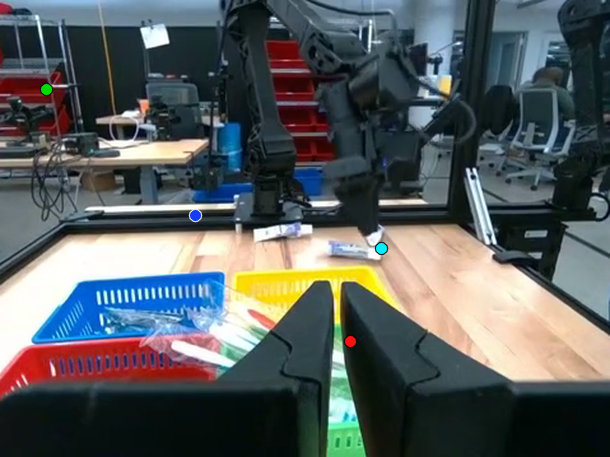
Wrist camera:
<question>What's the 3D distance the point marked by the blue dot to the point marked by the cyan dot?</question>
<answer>The actual distance between the point marked by the blue dot and the point marked by the cyan dot is close to 36.9 cm.</answer>
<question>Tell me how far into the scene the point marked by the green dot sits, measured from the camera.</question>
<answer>The depth of the point marked by the green dot is 319.3 cm.</answer>
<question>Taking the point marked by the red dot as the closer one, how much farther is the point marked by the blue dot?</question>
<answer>The camera's distance to the point marked by the blue dot is greater than its distance to the point marked by the red dot by 69.7 cm.</answer>
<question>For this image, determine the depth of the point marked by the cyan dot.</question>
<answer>The camera is separated from the point marked by the cyan dot by 62.1 cm.</answer>
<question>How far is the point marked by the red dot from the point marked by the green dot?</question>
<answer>The direct distance between the point marked by the red dot and the point marked by the green dot works out to 387.6 cm.</answer>
